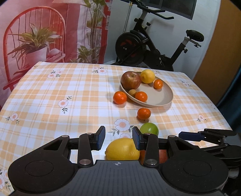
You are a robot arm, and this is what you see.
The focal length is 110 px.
Q1. Distance between the red apple located at 130,80 and the green apple located at 149,129 please
In millimeters, please.
A1. 170 mm.

Q2. What width must the gripper clear to close on the red apple located at 130,80? In millimeters, please.
A2. 64 mm.

Q3. Which of the two, the orange checked cloth located at 60,93 or the beige plate located at 159,99, is further from the camera?
A3. The beige plate.

Q4. Based on this photo, what's the distance between the orange checked cloth located at 60,93 and the beige plate located at 159,99? In millimeters, please.
A4. 334 mm.

Q5. How far is the yellow lemon located at 122,149 away from the small brown fruit located at 132,92? In millimeters, please.
A5. 197 mm.

